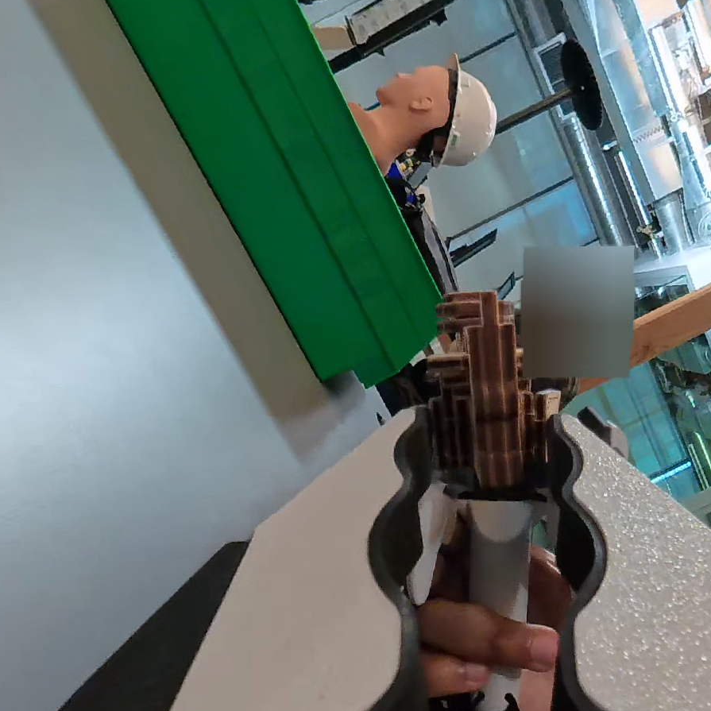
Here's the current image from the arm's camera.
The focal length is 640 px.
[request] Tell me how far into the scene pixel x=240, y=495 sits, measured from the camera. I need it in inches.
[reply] 9.9 inches.
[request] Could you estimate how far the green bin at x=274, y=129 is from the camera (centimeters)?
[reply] 45.5 centimeters.
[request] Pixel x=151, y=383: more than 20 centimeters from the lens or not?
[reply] Yes.
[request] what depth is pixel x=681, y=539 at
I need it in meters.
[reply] 0.083 meters.
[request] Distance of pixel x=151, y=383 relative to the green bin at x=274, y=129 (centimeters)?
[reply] 26.3 centimeters.
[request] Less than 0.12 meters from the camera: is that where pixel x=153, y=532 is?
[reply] No.
